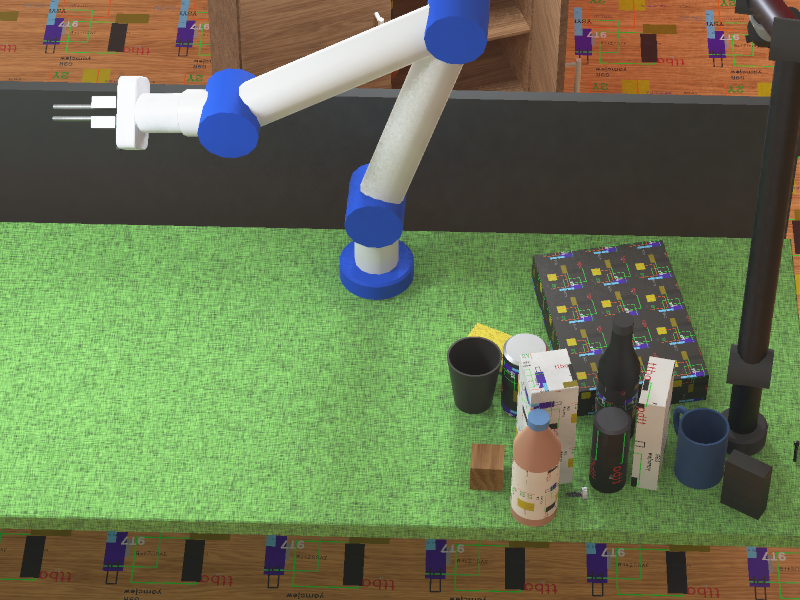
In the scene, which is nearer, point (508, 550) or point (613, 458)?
point (613, 458)

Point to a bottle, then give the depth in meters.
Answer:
(535,472), 3.669 meters

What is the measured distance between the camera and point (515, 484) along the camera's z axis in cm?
371.2

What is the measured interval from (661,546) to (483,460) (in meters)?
1.015

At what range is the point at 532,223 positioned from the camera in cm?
430.2

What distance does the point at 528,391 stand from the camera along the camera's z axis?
367.6 cm

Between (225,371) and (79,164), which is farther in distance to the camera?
(79,164)

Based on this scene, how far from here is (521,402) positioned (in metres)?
3.744

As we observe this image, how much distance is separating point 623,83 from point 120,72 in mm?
1060

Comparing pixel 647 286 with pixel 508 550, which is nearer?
pixel 647 286

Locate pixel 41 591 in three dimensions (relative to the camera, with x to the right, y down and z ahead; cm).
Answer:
(-62.6, 50.9, 463.9)

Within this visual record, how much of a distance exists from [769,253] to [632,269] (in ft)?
1.433

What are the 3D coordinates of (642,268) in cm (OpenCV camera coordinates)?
(36.9, -4.8, 403.6)

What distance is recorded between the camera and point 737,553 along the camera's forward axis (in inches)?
184.96

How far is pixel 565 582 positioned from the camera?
15.264ft

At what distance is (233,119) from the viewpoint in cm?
375.6

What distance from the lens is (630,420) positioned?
3717 mm

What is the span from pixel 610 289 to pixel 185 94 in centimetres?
71.1
